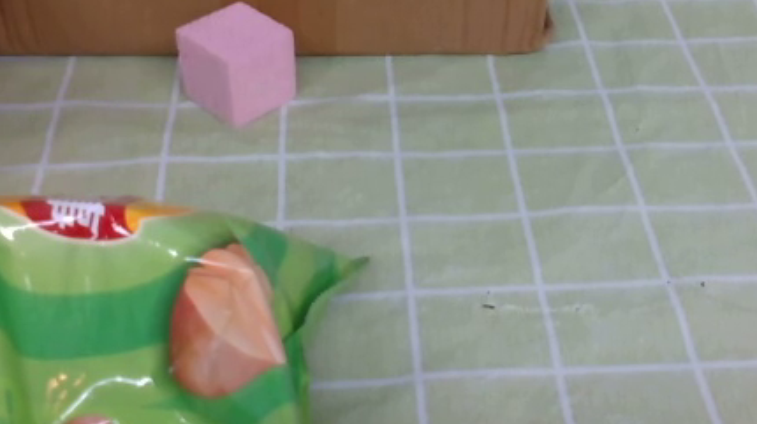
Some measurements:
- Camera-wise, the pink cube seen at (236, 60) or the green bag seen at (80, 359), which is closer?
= green bag
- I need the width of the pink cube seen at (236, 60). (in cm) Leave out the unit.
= 5.5
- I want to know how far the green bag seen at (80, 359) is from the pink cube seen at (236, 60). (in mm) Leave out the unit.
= 182
